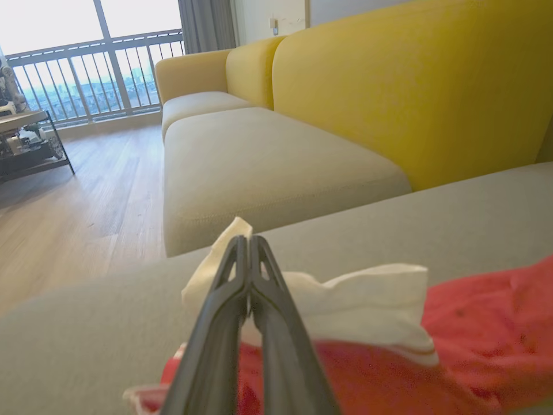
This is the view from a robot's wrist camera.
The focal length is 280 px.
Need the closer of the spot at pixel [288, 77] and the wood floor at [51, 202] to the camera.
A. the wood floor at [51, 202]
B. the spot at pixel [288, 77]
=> B.
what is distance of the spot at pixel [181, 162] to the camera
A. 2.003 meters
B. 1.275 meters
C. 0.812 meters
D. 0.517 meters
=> C.
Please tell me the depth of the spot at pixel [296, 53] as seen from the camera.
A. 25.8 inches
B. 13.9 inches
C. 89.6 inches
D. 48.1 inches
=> D.
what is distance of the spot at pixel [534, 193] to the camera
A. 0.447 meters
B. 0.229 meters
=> A.
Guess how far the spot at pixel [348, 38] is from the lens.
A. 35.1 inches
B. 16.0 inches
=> A.
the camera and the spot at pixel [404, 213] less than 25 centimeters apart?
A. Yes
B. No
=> B.
